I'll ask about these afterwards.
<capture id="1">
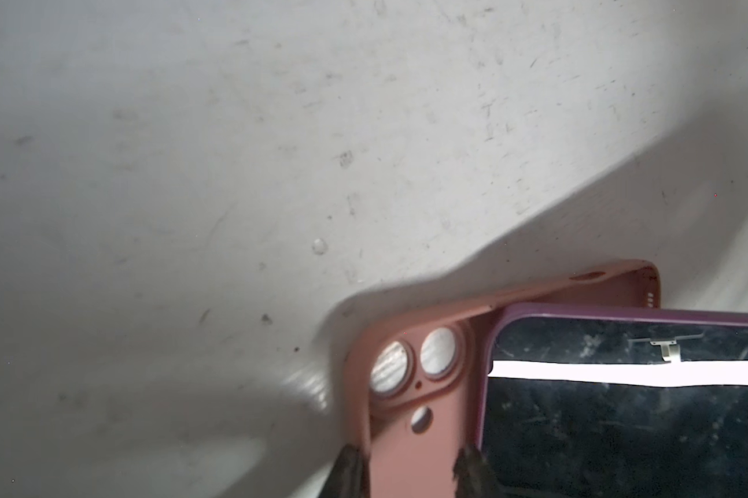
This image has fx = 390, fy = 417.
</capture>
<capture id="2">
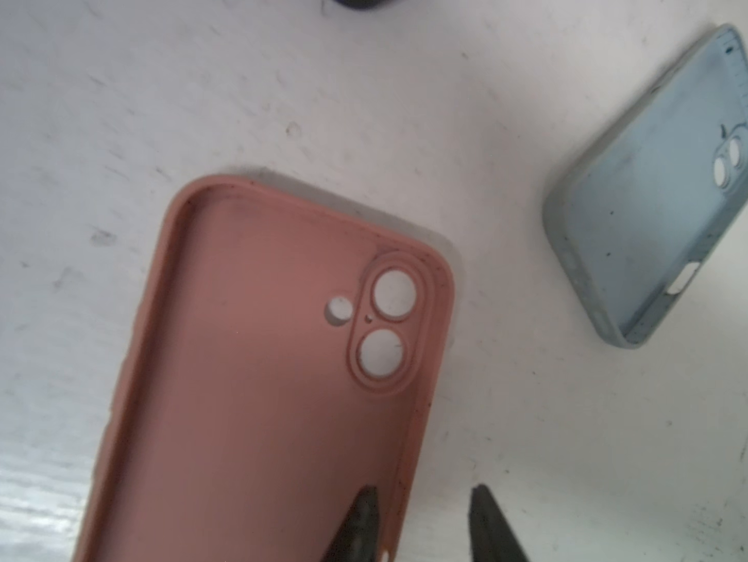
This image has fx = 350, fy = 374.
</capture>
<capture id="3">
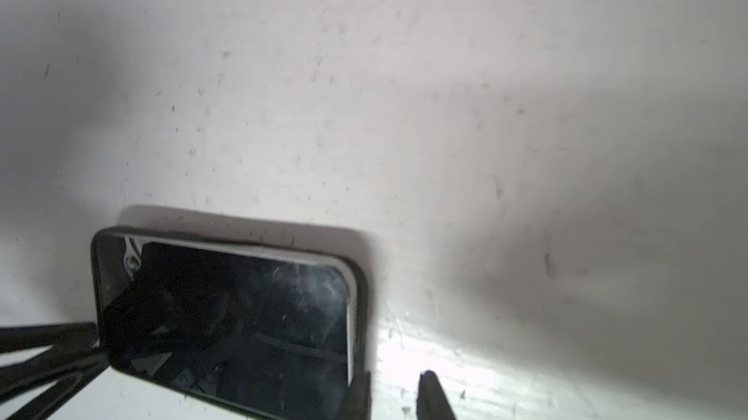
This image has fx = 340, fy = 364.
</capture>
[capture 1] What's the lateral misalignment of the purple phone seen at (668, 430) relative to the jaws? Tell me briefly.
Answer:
I'd say 8 cm right.
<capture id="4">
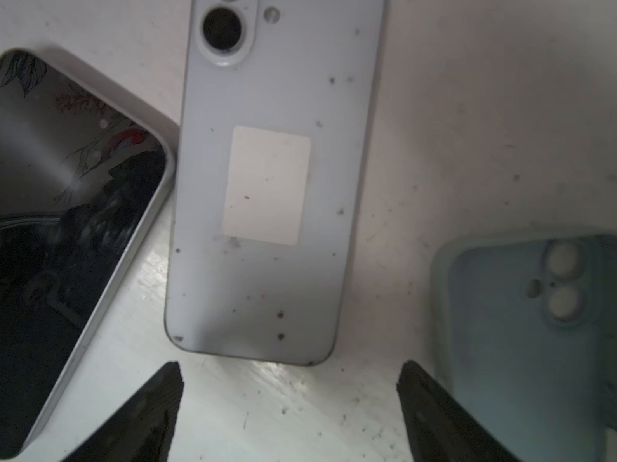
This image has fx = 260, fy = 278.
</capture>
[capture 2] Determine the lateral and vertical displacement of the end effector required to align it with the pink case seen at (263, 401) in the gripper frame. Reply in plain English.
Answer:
4 cm left and 2 cm up in the gripper's own frame.
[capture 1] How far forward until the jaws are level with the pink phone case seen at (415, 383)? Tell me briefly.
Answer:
2 cm.
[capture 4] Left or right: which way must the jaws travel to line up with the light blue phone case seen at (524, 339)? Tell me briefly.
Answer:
Right for the light blue phone case seen at (524, 339).
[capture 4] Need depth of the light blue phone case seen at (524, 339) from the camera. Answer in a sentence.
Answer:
The camera is 12 cm from the light blue phone case seen at (524, 339).
